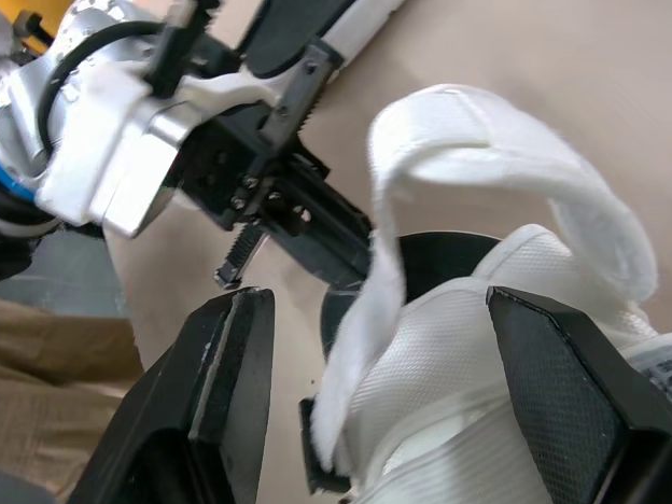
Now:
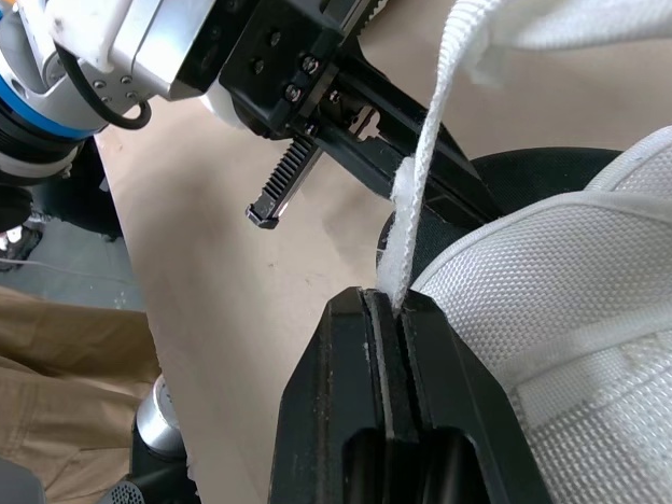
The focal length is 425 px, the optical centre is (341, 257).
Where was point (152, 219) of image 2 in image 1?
[141, 261]
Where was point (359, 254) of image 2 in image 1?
[311, 307]
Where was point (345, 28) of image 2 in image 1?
[277, 148]
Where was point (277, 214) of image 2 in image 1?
[239, 277]
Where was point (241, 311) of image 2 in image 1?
hidden
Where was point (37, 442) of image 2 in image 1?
[49, 448]
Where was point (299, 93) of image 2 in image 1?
[242, 202]
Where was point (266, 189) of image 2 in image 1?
[228, 258]
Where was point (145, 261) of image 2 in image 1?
[137, 300]
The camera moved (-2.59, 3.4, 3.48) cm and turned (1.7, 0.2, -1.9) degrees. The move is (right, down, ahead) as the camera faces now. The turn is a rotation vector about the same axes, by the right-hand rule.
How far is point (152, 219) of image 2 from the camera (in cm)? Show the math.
Same point in image 1: (141, 261)
Lens distortion: small
Corrected for the turn = (141, 261) rotated by (-1.7, -0.2, 1.9) degrees = (139, 267)
Shift in y = 267 - 219 = 48 px
Pixels from centre = 267 - 257 = 10 px
Depth = (focal length * move down - pixels from centre * move ahead) / shift = (425 * 3.4 - 10 * 3.48) / 48 = (1445 - 34.8) / 48 = 1410.2 / 48 = 29.4 cm
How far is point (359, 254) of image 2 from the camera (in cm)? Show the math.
Same point in image 1: (311, 307)
Lens distortion: small
Corrected for the turn = (311, 307) rotated by (-1.7, -0.2, 1.9) degrees = (308, 319)
Shift in y = 319 - 254 = 65 px
Pixels from centre = 319 - 257 = 62 px
Depth = (focal length * move down - pixels from centre * move ahead) / shift = (425 * 3.4 - 62 * 3.48) / 65 = (1445 - 215.76) / 65 = 1229.24 / 65 = 18.9 cm
